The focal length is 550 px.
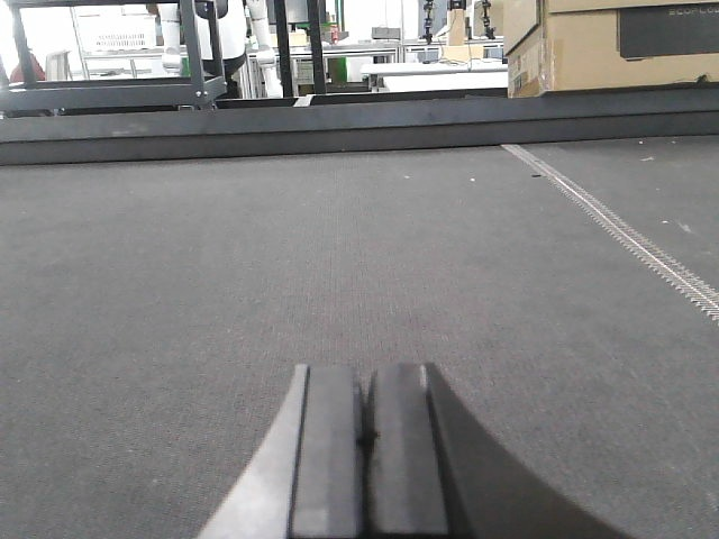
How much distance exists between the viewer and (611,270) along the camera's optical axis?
49.8cm

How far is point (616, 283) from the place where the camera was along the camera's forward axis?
1.556 feet

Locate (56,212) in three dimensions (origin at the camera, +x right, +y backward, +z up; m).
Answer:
(-0.388, -0.719, 0.050)

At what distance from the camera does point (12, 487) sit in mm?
288

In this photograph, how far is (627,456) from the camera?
291mm

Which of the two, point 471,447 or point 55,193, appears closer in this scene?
point 471,447

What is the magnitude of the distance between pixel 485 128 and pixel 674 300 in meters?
0.592

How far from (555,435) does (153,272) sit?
39.0cm

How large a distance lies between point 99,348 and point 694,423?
15.43 inches

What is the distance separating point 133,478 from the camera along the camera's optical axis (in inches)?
11.46

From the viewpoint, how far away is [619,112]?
0.957 metres

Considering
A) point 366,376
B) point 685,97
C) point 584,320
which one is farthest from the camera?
point 685,97

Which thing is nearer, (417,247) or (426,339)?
(426,339)

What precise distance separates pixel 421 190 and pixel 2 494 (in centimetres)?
57.4

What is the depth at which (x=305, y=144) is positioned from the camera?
0.964m

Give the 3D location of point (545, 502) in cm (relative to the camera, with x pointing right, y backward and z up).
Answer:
(2.5, -7.5, -3.3)

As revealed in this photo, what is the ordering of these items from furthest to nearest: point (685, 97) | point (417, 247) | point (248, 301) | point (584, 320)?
point (685, 97), point (417, 247), point (248, 301), point (584, 320)

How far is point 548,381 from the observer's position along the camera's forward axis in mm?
353

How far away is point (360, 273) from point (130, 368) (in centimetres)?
21.3

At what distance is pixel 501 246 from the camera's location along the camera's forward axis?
1.840 feet

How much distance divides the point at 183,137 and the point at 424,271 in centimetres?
60.0

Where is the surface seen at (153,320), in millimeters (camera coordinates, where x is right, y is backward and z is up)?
(-164, -447, -55)

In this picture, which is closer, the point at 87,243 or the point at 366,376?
the point at 366,376
